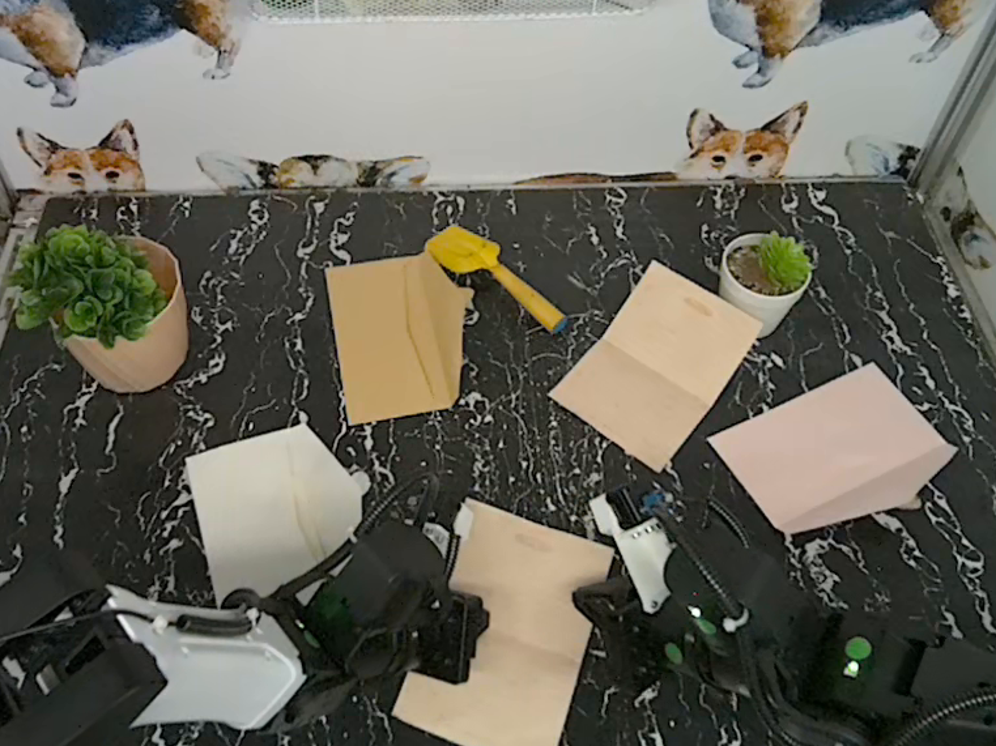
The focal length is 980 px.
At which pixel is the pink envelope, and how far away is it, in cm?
(855, 447), 101.2 cm
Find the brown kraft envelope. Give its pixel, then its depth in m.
(400, 323), 1.105 m
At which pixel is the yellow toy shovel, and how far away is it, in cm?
(465, 252), 115.1 cm
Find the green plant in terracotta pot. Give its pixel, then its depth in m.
(120, 303), 0.929 m
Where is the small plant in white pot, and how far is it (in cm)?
(769, 272), 102.7 cm
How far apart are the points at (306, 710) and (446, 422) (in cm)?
40.3
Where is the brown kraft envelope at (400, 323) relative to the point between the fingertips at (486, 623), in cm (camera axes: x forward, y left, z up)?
22.2, 8.4, 26.1
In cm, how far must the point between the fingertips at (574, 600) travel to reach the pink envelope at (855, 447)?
38.6
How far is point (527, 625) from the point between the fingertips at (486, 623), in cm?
3.8
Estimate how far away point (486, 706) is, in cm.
84.4
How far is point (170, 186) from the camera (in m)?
1.273
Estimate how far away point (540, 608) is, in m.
0.885
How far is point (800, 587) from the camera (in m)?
0.913
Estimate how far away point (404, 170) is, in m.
1.267
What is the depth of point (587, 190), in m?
1.254
